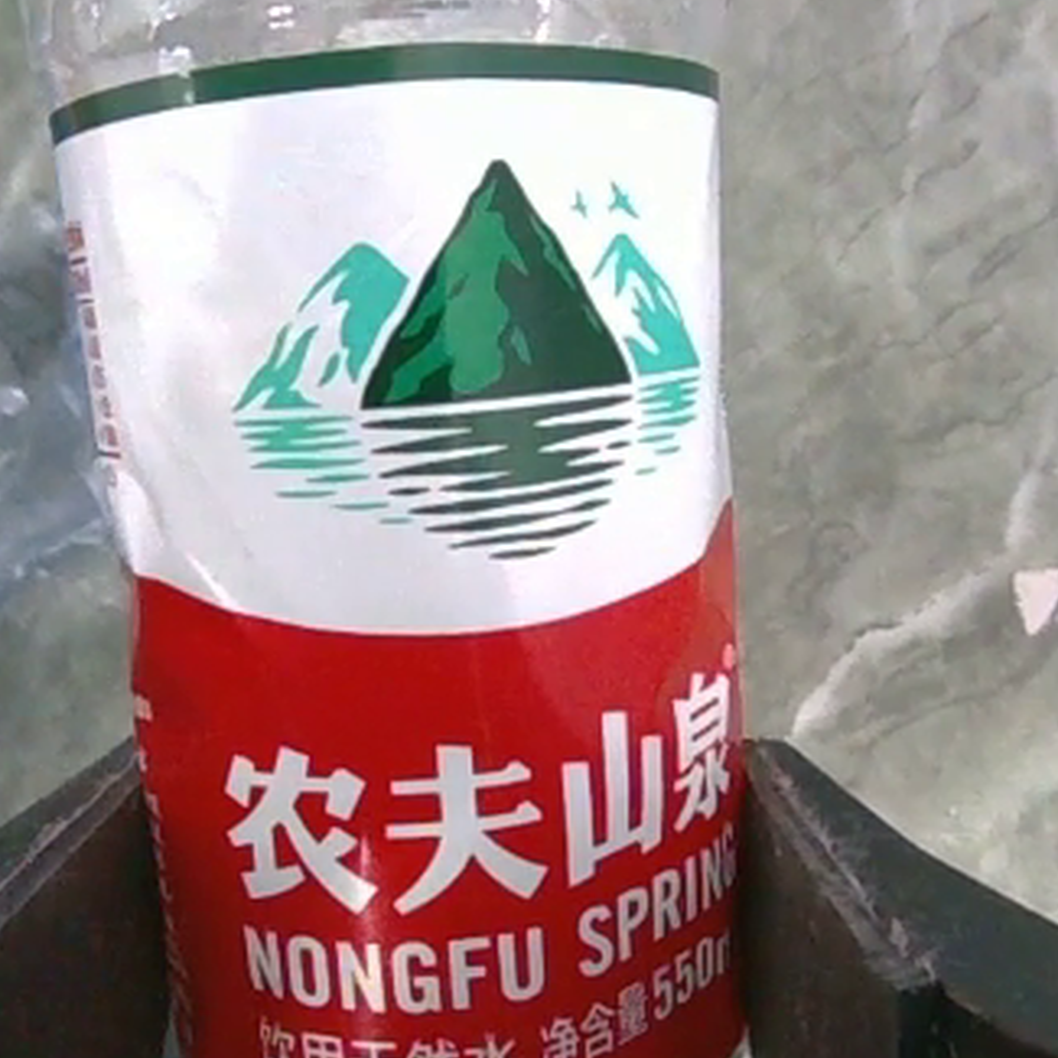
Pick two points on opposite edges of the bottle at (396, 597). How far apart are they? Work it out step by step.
Physical size: about 4.9 cm
Edges: (137, 605), (729, 587)
Apparent size = sqrt((729 - 137)^2 + (605 - 587)^2) = 592 px
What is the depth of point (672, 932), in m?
0.120
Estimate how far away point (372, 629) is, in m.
0.105
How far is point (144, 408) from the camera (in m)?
0.108
